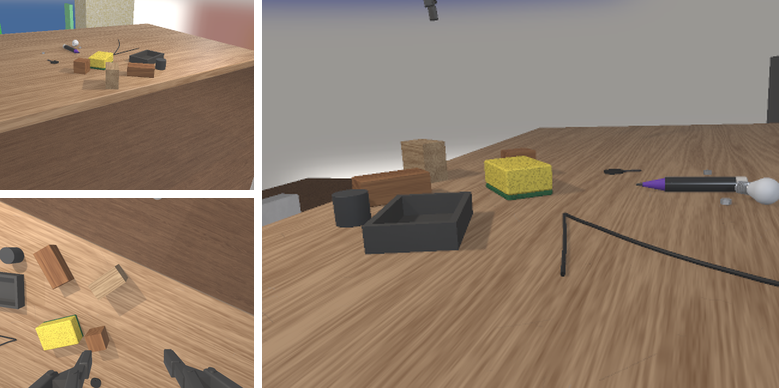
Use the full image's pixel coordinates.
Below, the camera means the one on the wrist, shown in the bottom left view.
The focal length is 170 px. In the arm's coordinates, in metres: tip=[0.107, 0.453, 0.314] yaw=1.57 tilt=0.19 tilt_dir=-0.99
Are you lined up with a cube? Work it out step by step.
Cube: at (97, 338)
Going straight down, the gripper lands at: (136, 290)
Gap right in the image ≈ -0.082 m
Gap up in the image ≈ -0.099 m
Image right, in the arm's axes = (cos(yaw), sin(yaw)) = (cos(1.57), sin(1.57)) = (0.001, 1.000)
Image up, in the arm's axes = (-sin(yaw), cos(yaw)) = (-1.000, 0.001)
Move = gap right * image right + gap up * image up = -0.082 * (0.001, 1.000) + (-0.099) * (-1.000, 0.001) = (0.099, -0.082) m
New position = tip + move = (0.107, 0.453) + (0.099, -0.082) = (0.206, 0.371) m
Distance to move = sqrt(0.099^2 + (-0.082)^2) = 0.129 m
Lined up (within 0.02 m)? 0.129 >= 0.02, so no
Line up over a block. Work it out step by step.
Block: at (108, 282)
Going straight down, the gripper lands at: (136, 290)
Gap right in the image ≈ -0.051 m
Gap up in the image ≈ 0.028 m
Image right, in the arm's axes = (cos(yaw), sin(yaw)) = (cos(1.57), sin(1.57)) = (0.001, 1.000)
Image up, in the arm's axes = (-sin(yaw), cos(yaw)) = (-1.000, 0.001)
Move = gap right * image right + gap up * image up = -0.051 * (0.001, 1.000) + 0.028 * (-1.000, 0.001) = (-0.028, -0.051) m
New position = tip + move = (0.107, 0.453) + (-0.028, -0.051) = (0.079, 0.402) m
Distance to move = sqrt((-0.028)^2 + (-0.051)^2) = 0.058 m
Already lined up (within 0.02 m)? 0.058 >= 0.02, so no
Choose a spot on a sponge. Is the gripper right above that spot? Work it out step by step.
Sponge: at (60, 332)
Going straight down, the gripper lands at: (136, 290)
Gap right in the image ≈ -0.166 m
Gap up in the image ≈ -0.090 m
Image right, in the arm's axes = (cos(yaw), sin(yaw)) = (cos(1.57), sin(1.57)) = (0.001, 1.000)
Image up, in the arm's axes = (-sin(yaw), cos(yaw)) = (-1.000, 0.001)
Move = gap right * image right + gap up * image up = -0.166 * (0.001, 1.000) + (-0.090) * (-1.000, 0.001) = (0.090, -0.166) m
New position = tip + move = (0.107, 0.453) + (0.090, -0.166) = (0.197, 0.287) m
Distance to move = sqrt(0.090^2 + (-0.166)^2) = 0.189 m
Lined up (within 0.02 m)? 0.189 >= 0.02, so no
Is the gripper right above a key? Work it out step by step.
Key: at (95, 384)
Going straight down, the gripper lands at: (136, 290)
Gap right in the image ≈ -0.100 m
Gap up in the image ≈ -0.245 m
Image right, in the arm's axes = (cos(yaw), sin(yaw)) = (cos(1.57), sin(1.57)) = (0.001, 1.000)
Image up, in the arm's axes = (-sin(yaw), cos(yaw)) = (-1.000, 0.001)
Move = gap right * image right + gap up * image up = -0.100 * (0.001, 1.000) + (-0.245) * (-1.000, 0.001) = (0.245, -0.100) m
New position = tip + move = (0.107, 0.453) + (0.245, -0.100) = (0.352, 0.353) m
Distance to move = sqrt(0.245^2 + (-0.100)^2) = 0.265 m
Lined up (within 0.02 m)? 0.265 >= 0.02, so no
